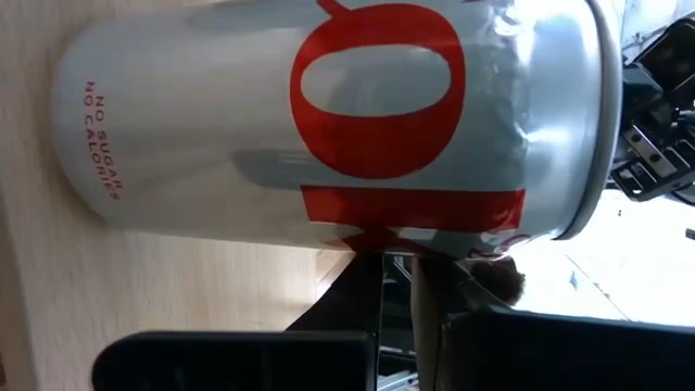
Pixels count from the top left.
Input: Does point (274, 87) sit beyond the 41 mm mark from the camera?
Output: yes
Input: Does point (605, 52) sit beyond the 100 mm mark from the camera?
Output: no
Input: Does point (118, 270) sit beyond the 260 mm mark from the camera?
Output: no
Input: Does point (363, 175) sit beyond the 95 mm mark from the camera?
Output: no
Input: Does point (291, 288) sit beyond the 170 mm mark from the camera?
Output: yes
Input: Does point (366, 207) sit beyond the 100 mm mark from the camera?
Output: no
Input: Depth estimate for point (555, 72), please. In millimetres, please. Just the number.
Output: 68
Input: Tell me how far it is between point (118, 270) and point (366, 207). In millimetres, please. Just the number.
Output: 85
